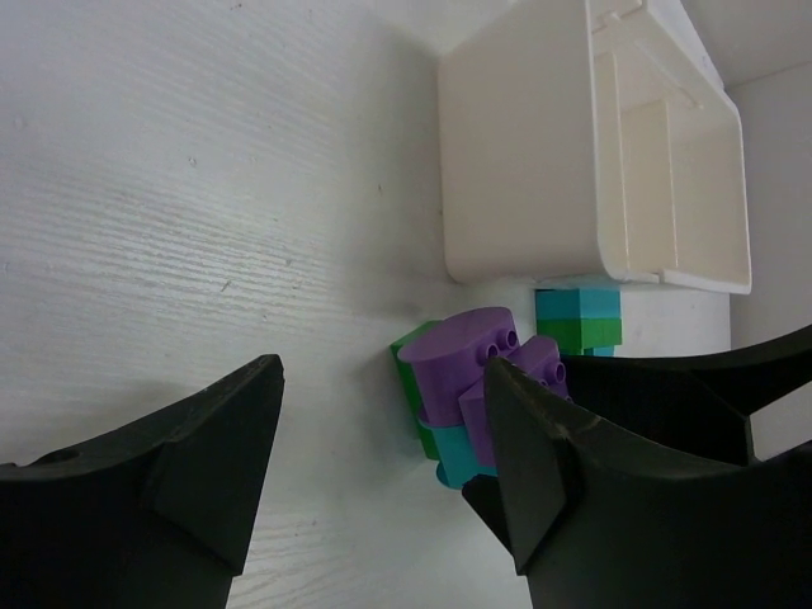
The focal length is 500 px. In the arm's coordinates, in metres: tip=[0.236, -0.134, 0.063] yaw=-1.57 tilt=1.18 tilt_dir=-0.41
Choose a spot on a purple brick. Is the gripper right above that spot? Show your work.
Purple brick: pixel (449, 355)
Spot straight below the gripper: (281, 368)
Error right in the image ≈ 0.052 m
Error up in the image ≈ 0.004 m
Image right, in the arm's axes = (cos(yaw), sin(yaw)) = (cos(-1.57), sin(-1.57)) = (0.001, -1.000)
Image up, in the arm's axes = (-sin(yaw), cos(yaw)) = (1.000, 0.001)
Move = error right · image right + error up · image up = 0.052 · (0.001, -1.000) + 0.004 · (1.000, 0.001) = (0.004, -0.052) m
New position = tip + move = (0.236, -0.134) + (0.004, -0.052) = (0.240, -0.186) m
Length of the move = √(0.004² + (-0.052)²) = 0.052 m
Lined up (within 0.02 m)? 0.052 ≥ 0.02, so no
